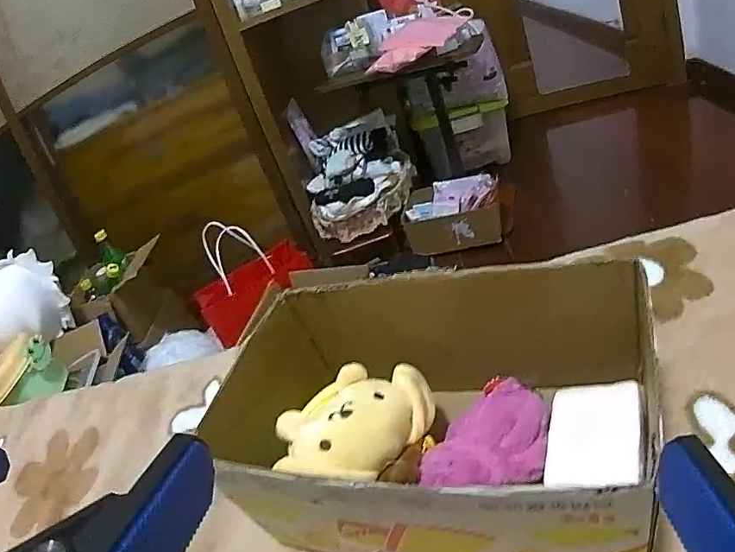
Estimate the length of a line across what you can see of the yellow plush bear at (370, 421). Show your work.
Physical span ≈ 9.4 cm
Edges: (277, 420), (431, 422)
Span in the image = √((431 − 277)² + (422 − 420)²) = 154 px
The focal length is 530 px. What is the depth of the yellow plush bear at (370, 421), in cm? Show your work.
Distance from the camera = focal length × physical span / span in the image = 530 × 9.4 / 154 = 32.4 cm
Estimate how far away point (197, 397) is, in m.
0.481
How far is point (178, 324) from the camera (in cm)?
127.0
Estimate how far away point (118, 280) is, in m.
1.068
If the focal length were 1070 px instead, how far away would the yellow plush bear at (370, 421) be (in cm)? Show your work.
Distance from the camera = focal length × physical span / span in the image = 1070 × 9.4 / 154 = 65.3 cm
